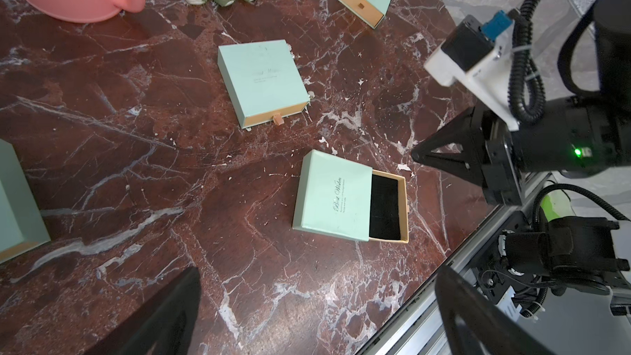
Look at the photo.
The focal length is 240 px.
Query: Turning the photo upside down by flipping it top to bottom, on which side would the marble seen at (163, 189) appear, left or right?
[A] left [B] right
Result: A
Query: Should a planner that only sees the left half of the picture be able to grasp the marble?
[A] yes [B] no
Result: A
